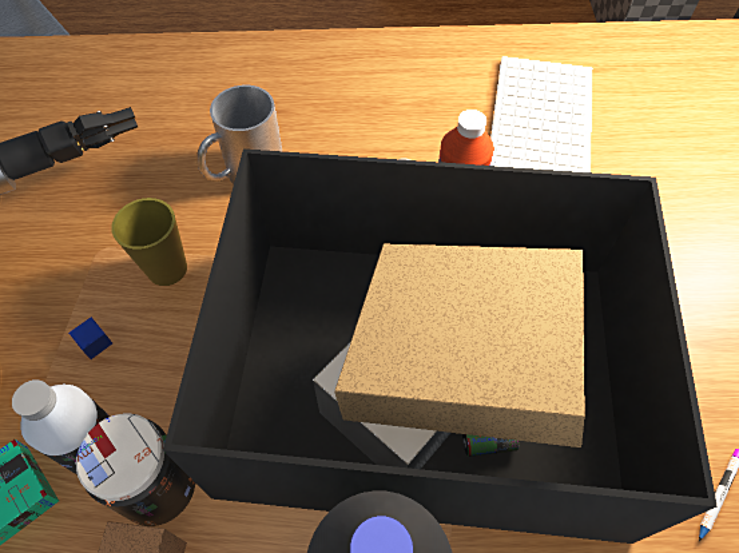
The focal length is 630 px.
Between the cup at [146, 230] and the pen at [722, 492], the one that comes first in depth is the pen.
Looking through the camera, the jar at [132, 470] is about 514 millimeters away.
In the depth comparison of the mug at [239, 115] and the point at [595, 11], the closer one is the mug at [239, 115].
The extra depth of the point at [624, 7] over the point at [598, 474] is 1352 millimeters.
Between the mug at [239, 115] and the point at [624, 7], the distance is 1659 millimeters.
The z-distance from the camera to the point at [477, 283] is 558 millimeters.
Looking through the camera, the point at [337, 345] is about 697 millimeters away.
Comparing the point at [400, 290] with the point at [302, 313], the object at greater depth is the point at [302, 313].
